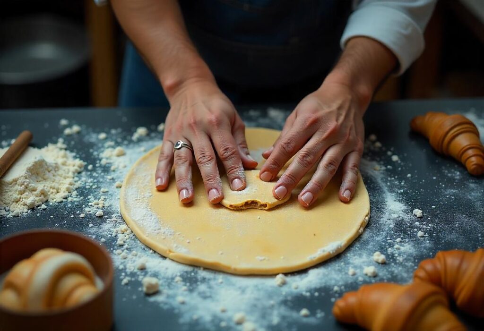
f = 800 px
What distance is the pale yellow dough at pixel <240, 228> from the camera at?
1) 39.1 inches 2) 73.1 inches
1
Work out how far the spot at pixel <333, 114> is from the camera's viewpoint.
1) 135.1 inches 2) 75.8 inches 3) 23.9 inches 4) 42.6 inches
4
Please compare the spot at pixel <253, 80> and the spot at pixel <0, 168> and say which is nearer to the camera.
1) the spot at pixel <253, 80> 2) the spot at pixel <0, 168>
2
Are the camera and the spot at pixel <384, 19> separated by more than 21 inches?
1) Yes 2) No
1
